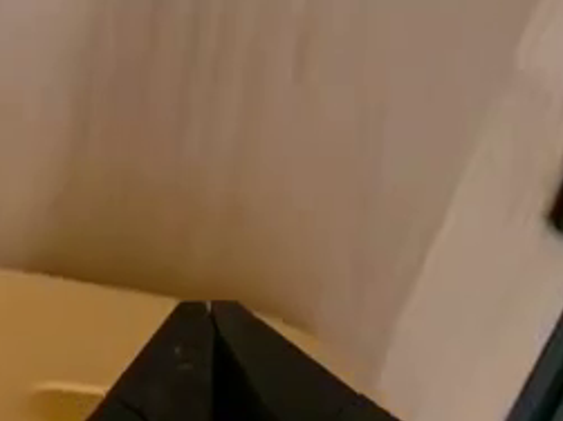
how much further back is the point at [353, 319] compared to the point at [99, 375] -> My estimate is 62 mm.
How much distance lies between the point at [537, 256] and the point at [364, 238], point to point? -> About 47 mm, straight-line.
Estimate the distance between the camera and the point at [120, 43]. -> Depth: 149 mm.
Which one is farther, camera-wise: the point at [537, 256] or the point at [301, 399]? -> The point at [537, 256] is farther.
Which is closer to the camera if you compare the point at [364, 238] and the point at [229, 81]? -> The nearer one is the point at [229, 81].
